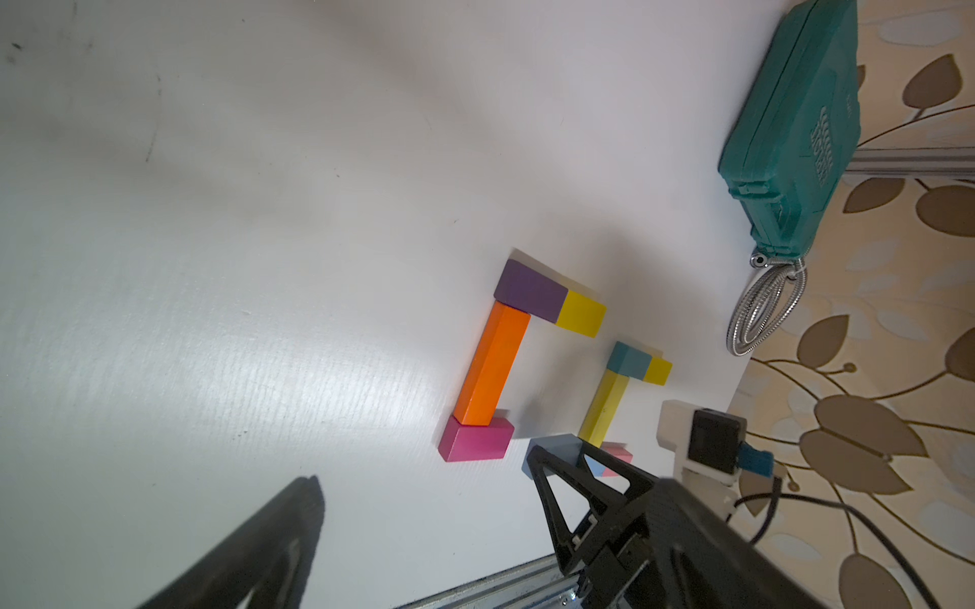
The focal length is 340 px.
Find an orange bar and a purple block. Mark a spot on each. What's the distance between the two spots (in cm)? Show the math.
Orange bar: pixel (506, 326), depth ≈ 25.0 cm
Purple block: pixel (526, 290), depth ≈ 24.9 cm
Offset across the image ≈ 2.9 cm
Depth offset = 25.0 - 24.9 = 0.1 cm
Distance = √(offset across the image² + depth offset²) = √(2.9² + 0.1²) = 2.9 cm
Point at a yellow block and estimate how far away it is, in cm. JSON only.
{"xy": [611, 390], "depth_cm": 36.3}
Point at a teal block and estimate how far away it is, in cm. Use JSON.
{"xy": [627, 362], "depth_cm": 36.4}
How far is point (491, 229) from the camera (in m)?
0.23
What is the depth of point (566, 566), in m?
0.24
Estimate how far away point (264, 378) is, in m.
0.18
